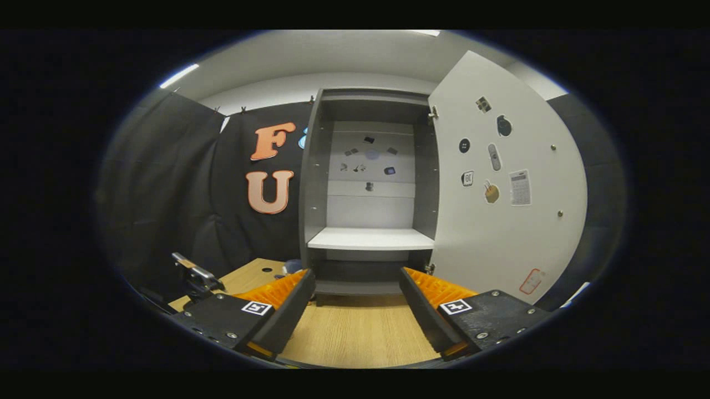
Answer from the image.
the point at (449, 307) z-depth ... 6.6 cm
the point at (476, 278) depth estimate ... 24.3 cm
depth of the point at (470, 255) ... 27.9 cm
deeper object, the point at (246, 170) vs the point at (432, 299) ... The point at (246, 170)
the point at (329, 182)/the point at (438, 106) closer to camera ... The point at (438, 106)
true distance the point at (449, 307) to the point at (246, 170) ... 107.2 cm
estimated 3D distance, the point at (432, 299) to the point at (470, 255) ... 26.3 cm
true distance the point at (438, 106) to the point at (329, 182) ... 54.7 cm
